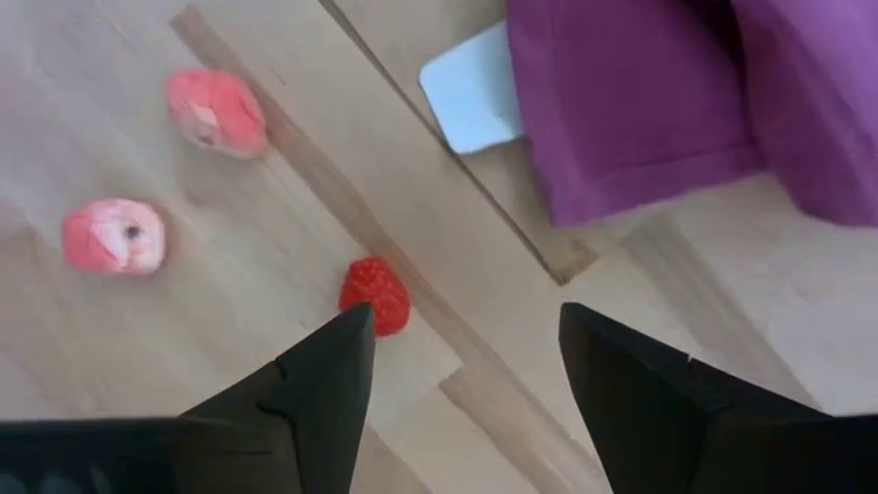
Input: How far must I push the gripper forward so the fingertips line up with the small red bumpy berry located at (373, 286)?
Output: Approximately 3.3 cm
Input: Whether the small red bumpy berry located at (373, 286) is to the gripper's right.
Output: No
